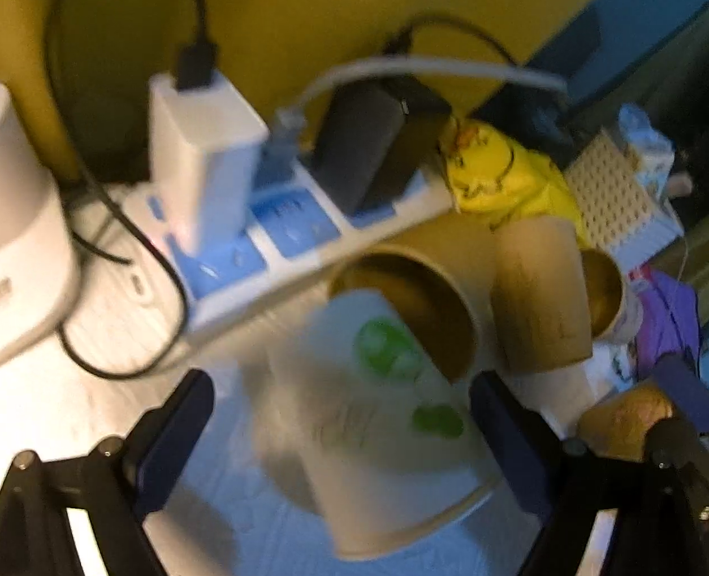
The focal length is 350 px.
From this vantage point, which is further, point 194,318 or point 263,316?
point 263,316

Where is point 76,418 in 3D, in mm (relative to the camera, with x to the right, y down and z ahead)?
(-110, 53, 98)

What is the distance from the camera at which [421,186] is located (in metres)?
0.198

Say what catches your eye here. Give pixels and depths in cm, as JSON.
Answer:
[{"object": "upside-down brown cup", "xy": [539, 295], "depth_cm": 16.7}, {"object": "power strip", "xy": [284, 232], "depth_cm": 14.5}, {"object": "sticker cup", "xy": [612, 301], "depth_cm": 19.2}]

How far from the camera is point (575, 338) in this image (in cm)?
15.4

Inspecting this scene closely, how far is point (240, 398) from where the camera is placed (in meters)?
0.132

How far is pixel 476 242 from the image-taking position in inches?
5.95

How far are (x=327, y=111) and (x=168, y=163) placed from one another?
0.073m

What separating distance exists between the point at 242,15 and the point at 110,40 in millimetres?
60

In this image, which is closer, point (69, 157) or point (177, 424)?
point (177, 424)

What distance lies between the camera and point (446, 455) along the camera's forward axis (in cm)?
8.7

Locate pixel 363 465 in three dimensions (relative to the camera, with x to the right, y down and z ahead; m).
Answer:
(0.003, 0.049, 0.087)

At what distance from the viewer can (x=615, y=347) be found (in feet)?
0.845

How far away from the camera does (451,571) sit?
4.90 inches

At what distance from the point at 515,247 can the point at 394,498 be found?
146mm

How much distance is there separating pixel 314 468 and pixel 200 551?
0.066 m

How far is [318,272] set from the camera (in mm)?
152
